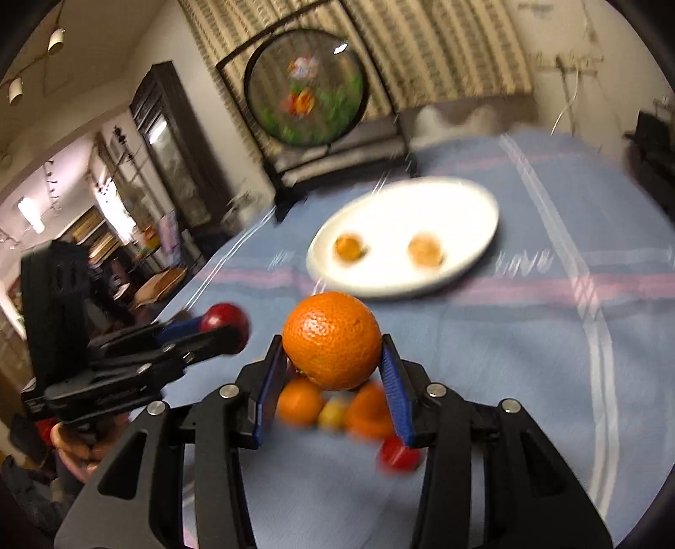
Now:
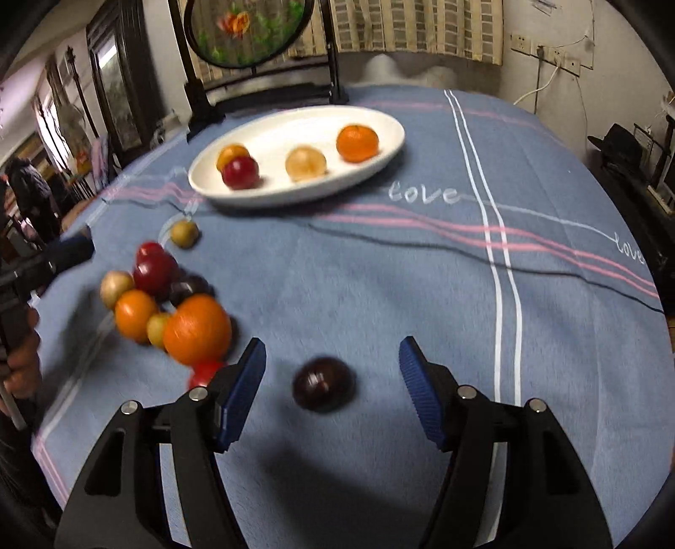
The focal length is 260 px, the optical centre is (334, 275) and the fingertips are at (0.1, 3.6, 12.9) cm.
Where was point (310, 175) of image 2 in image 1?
[433, 259]
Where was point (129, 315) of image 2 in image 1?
[297, 408]
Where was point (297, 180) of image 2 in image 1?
[422, 266]
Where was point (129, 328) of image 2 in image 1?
[296, 420]
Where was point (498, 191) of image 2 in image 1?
[577, 239]
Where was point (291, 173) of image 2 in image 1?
[416, 261]
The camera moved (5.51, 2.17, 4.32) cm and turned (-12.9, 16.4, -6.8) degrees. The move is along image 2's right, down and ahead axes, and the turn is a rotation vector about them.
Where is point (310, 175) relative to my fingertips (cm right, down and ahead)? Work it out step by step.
In image 1: (433, 259)
Lens distortion: too large to triangulate
Depth by eye ≈ 22.7 cm
Right of the camera ≈ -2.2 cm
Down from the camera ≈ -9.3 cm
From the fingertips = (right, down, depth) - fingertips = (-2.2, -9.3, 22.7) - (0.1, 3.6, 12.9) = (-2.3, -12.9, 9.8) cm
Between the fingers? no
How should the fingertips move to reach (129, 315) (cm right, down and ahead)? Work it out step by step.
In image 1: (297, 408)
Lens distortion: too large to triangulate
Depth by eye ≈ 14.0 cm
Right of the camera ≈ -14.5 cm
Down from the camera ≈ 2.8 cm
From the fingertips = (right, down, depth) - fingertips = (-14.5, 2.8, 14.0) - (0.1, 3.6, 12.9) = (-14.6, -0.8, 1.1) cm
Between the fingers? no
